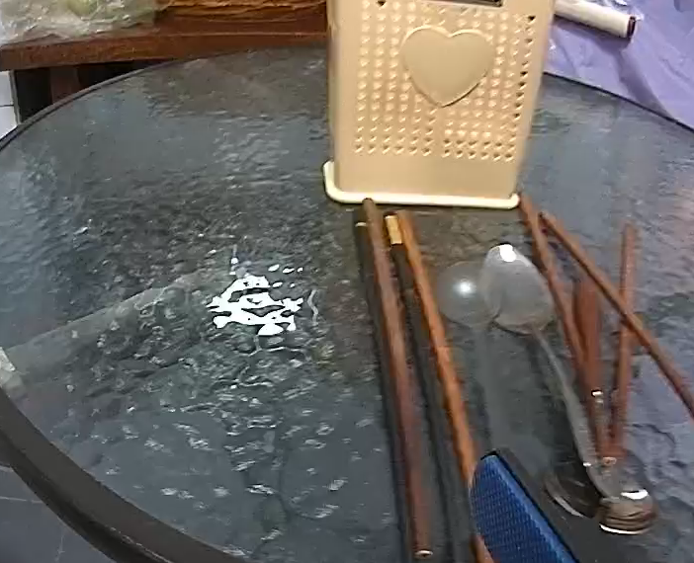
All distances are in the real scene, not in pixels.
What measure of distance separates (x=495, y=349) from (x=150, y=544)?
0.18 m

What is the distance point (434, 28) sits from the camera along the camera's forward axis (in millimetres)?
335

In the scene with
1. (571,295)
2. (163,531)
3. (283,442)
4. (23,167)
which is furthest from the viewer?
(23,167)

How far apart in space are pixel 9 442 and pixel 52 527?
0.83 metres

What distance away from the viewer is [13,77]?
0.86 m

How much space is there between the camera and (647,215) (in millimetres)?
434

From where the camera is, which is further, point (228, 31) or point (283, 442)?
point (228, 31)

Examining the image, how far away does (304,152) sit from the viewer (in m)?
0.47

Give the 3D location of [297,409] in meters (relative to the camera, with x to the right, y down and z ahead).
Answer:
(-0.020, 0.053, 0.248)

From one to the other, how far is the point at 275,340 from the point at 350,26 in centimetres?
18.7

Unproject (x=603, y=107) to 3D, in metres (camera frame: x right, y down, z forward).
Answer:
(0.323, -0.209, 0.680)

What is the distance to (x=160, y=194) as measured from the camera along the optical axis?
39.9 cm

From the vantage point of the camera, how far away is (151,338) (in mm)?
276

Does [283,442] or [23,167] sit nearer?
[283,442]

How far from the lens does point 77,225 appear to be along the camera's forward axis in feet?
1.17

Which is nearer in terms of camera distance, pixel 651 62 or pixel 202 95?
pixel 202 95

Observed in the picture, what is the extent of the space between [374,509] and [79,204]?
11.34 inches

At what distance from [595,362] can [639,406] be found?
31 mm

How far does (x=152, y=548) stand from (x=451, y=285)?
0.19 m

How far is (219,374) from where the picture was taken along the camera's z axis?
10.26 inches

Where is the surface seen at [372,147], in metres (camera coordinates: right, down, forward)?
(0.018, -0.085, 0.384)

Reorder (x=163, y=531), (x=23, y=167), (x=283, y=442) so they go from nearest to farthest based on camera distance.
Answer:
1. (x=163, y=531)
2. (x=283, y=442)
3. (x=23, y=167)

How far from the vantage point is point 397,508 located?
211 millimetres
